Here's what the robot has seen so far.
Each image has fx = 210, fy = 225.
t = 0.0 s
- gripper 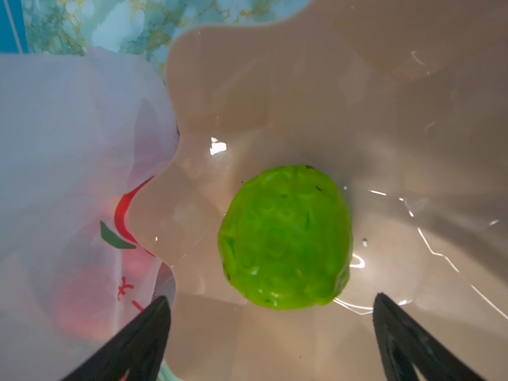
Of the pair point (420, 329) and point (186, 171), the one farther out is point (186, 171).
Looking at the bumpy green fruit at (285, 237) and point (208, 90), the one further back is point (208, 90).
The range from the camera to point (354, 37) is 7.9 cm.
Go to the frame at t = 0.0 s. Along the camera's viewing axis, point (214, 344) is 15.4 cm out.
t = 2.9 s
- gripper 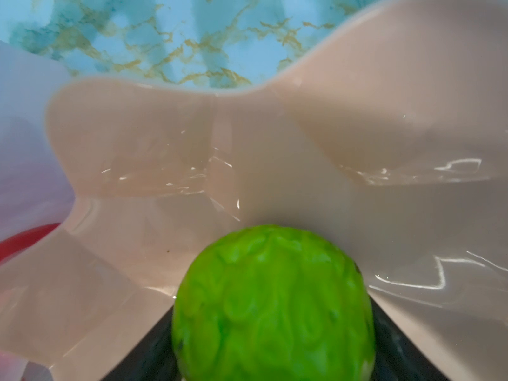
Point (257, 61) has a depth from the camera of 11.1 cm.
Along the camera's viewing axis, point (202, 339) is 6.3 cm out.
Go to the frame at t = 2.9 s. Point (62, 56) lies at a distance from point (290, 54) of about 16.1 cm.
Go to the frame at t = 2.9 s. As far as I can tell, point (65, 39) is 15.3 cm from the camera.
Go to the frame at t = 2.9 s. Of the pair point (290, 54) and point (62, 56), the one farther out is point (62, 56).
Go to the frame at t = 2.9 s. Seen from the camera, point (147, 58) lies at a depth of 13.3 cm.
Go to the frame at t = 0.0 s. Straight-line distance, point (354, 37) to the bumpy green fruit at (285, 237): 7.9 cm.
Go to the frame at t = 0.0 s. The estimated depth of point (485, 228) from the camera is 8.8 cm.
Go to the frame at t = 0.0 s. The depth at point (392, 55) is 7.7 cm.
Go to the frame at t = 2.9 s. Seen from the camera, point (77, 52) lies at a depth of 15.1 cm.
